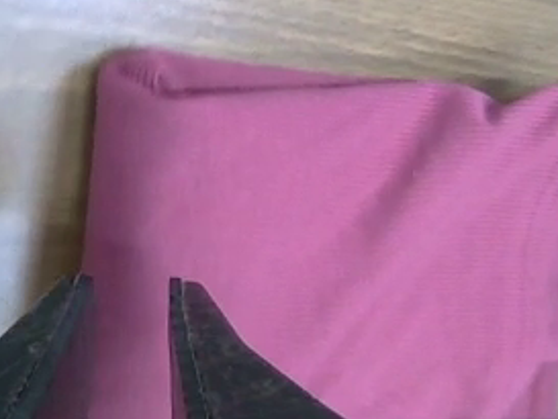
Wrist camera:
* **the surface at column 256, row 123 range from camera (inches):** 7.6
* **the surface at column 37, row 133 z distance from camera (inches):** 6.5
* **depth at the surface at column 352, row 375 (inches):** 9.3
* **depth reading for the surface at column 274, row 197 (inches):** 7.9
